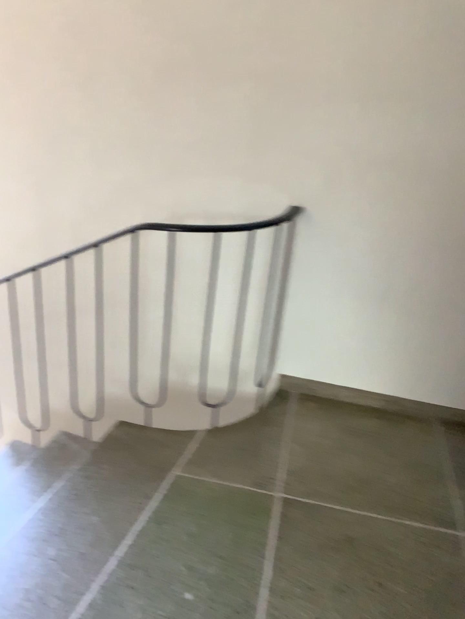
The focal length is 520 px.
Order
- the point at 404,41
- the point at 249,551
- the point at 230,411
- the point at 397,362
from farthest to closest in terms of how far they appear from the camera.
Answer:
the point at 230,411 → the point at 397,362 → the point at 404,41 → the point at 249,551

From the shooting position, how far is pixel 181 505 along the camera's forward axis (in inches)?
73.8

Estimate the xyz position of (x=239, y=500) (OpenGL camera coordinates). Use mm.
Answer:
(30, -737, -1929)

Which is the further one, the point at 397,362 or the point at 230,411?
the point at 230,411

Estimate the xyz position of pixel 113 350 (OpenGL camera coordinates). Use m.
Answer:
(-0.62, -0.25, -2.73)

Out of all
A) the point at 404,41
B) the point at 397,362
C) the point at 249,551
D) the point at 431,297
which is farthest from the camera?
the point at 397,362

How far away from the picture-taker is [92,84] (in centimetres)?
217

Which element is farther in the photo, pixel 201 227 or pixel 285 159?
pixel 285 159

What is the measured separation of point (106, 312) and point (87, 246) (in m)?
0.60

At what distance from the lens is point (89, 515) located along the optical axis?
181 cm

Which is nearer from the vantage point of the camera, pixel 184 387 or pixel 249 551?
pixel 249 551

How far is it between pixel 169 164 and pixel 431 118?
3.50ft

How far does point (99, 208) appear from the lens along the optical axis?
241 cm

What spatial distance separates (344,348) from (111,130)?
4.71ft

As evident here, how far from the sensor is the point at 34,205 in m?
2.46

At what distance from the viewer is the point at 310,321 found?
2.43m

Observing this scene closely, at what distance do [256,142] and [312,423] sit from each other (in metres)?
1.26

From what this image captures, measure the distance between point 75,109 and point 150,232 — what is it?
2.06 feet

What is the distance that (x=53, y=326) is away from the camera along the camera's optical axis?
8.95 ft

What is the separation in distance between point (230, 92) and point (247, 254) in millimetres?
687

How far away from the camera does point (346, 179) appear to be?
212 cm

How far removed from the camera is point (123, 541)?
171 cm

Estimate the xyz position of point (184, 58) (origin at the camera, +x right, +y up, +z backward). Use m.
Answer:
(-0.19, 0.97, -2.05)
